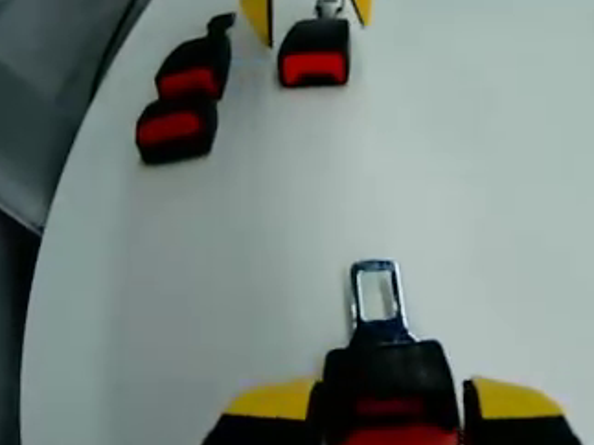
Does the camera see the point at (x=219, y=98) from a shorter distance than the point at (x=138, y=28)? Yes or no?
Yes.
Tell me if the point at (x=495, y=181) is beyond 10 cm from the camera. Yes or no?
Yes.
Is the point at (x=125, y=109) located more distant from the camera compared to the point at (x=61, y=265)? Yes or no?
Yes.
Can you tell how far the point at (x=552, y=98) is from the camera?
It's roughly 24.2 cm from the lens.
